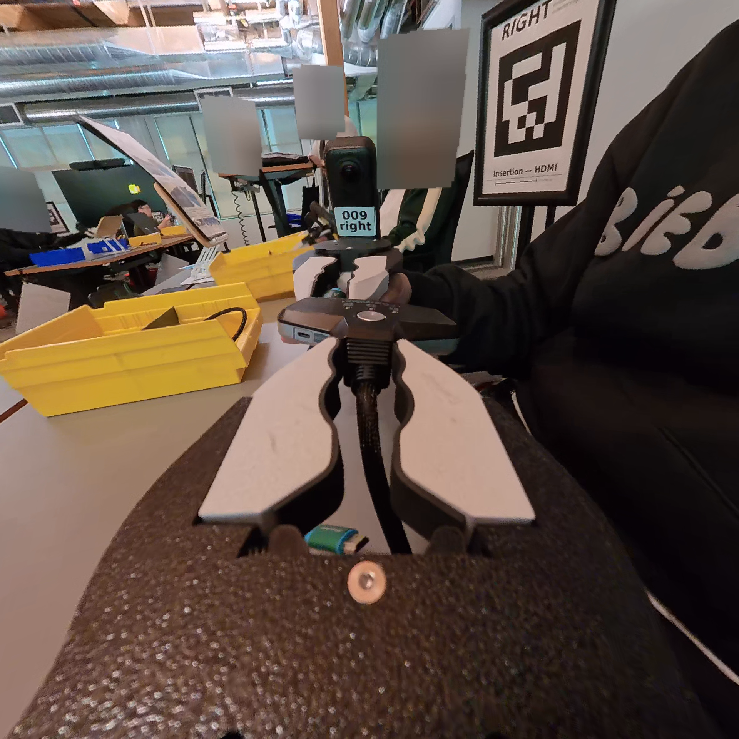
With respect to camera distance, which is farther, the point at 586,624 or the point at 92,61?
the point at 92,61

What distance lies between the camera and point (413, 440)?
0.260ft

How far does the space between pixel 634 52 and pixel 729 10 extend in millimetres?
500

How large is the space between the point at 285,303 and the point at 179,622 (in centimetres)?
81.3

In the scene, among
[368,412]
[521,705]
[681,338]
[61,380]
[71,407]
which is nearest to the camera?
[521,705]

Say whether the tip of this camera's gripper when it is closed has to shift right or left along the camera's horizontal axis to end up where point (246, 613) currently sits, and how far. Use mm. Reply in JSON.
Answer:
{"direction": "left", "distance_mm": 18}

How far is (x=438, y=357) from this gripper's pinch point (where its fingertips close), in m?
0.281

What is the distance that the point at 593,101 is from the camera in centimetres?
46.6

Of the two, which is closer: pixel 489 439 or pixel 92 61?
pixel 489 439

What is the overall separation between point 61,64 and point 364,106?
4.044m

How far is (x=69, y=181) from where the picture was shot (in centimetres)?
484.9

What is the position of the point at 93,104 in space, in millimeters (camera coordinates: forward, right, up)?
(4924, -4386, 4203)

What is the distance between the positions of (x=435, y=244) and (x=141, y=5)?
5489mm

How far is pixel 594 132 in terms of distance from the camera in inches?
92.25

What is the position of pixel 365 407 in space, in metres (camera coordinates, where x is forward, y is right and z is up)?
(0.128, -0.002, -0.016)

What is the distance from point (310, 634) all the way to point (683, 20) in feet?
10.637

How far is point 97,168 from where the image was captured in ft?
16.002

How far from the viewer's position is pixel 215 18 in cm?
377.1

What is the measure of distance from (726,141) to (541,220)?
305.7 centimetres

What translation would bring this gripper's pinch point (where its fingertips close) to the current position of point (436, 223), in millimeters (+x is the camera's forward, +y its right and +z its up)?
(971, 240, 514)

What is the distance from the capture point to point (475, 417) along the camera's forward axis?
0.086 meters

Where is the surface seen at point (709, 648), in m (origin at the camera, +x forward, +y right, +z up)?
(0.185, 0.203, -0.167)

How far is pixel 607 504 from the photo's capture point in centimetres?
23.9

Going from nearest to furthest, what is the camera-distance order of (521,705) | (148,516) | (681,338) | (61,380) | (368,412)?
(521,705) < (148,516) < (368,412) < (681,338) < (61,380)

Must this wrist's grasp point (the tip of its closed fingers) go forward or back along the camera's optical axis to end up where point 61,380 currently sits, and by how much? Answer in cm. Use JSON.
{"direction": "forward", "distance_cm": 25.6}

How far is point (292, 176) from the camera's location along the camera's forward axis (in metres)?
2.737

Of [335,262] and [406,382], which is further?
[335,262]
